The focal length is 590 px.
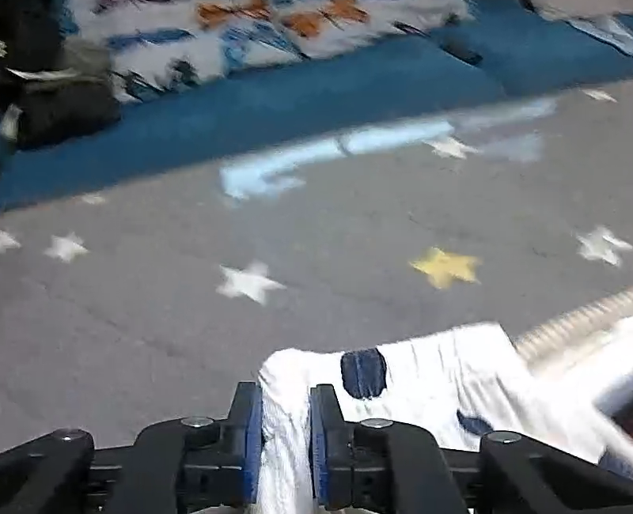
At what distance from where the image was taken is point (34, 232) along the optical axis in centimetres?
31.3

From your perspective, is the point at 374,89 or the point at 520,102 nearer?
the point at 520,102

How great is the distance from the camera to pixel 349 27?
5.015 feet

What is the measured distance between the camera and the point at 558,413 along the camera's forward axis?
0.518 ft

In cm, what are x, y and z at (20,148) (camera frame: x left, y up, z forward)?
(65.2, 24.2, 119.8)

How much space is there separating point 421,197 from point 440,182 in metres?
0.02

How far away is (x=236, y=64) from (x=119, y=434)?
136.1 cm

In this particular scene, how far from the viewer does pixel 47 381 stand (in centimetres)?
22.0

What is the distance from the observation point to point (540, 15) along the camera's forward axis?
165.2 centimetres

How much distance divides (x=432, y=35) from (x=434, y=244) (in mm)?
1458

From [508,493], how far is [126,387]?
0.548 feet

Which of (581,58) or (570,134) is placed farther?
(581,58)

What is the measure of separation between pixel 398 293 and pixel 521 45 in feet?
4.68

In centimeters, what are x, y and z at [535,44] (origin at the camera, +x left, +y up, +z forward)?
(-58.4, 55.7, 143.9)

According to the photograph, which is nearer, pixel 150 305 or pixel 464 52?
pixel 150 305

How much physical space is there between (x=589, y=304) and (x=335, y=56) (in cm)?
137.4

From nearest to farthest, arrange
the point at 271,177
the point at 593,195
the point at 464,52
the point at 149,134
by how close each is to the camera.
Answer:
the point at 593,195, the point at 271,177, the point at 149,134, the point at 464,52

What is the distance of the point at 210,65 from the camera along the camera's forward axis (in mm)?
1424

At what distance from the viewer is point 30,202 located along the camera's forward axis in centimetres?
102.8

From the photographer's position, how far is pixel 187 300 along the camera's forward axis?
25.1 cm

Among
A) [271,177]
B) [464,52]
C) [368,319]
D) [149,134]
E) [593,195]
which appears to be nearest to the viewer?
[368,319]

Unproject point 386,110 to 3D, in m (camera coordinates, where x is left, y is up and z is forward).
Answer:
(-0.143, 0.294, 1.176)

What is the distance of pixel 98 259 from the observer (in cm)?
28.4
